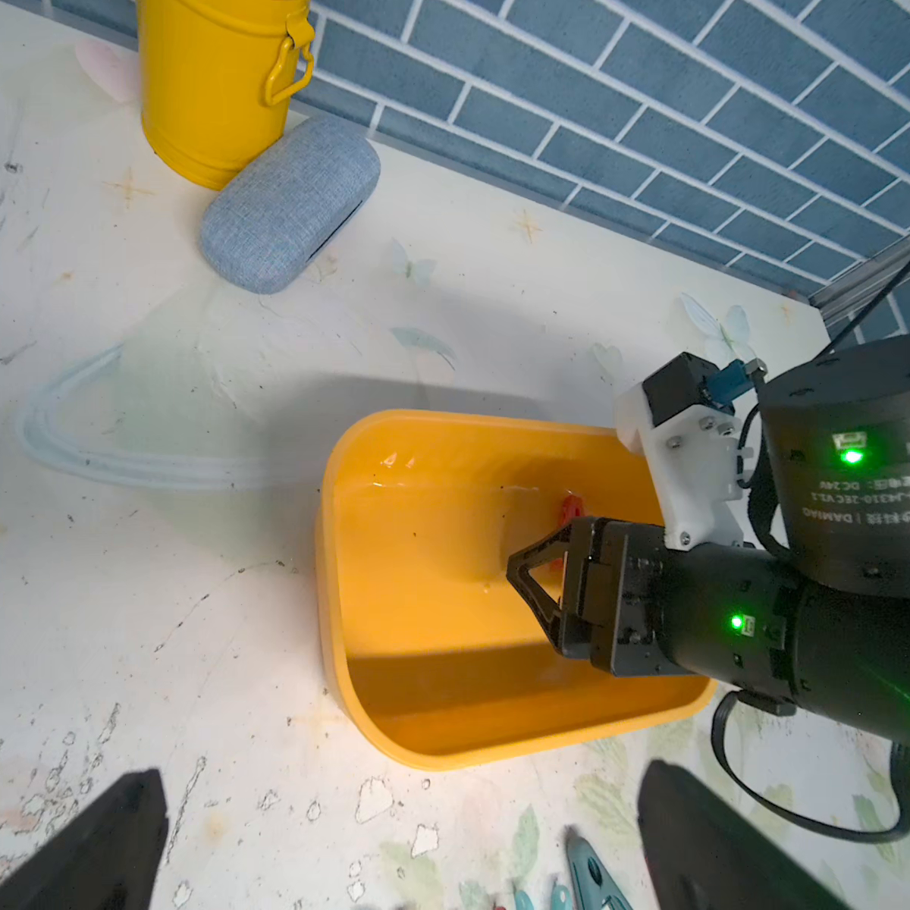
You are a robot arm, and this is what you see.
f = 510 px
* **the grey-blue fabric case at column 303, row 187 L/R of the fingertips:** left
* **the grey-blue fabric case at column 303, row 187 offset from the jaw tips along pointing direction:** 12.3 inches
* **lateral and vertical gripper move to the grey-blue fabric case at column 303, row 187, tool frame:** left 2.5 inches, then up 3.9 inches
